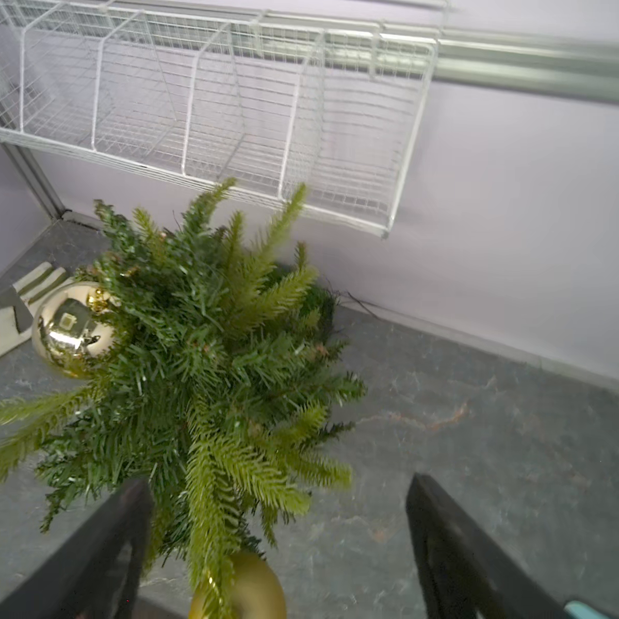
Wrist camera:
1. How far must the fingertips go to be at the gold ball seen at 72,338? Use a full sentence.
Measured from the fingertips, the gold ball seen at 72,338 is 15.9 centimeters away.
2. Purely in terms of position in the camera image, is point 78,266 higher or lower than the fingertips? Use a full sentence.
Point 78,266 is higher in the camera image.
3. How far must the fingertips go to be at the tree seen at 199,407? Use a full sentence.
Measured from the fingertips, the tree seen at 199,407 is 16.7 centimeters away.
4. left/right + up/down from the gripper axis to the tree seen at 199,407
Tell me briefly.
It's 5.7 centimeters left and 8.8 centimeters down.
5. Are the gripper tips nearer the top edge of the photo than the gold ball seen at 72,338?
No.
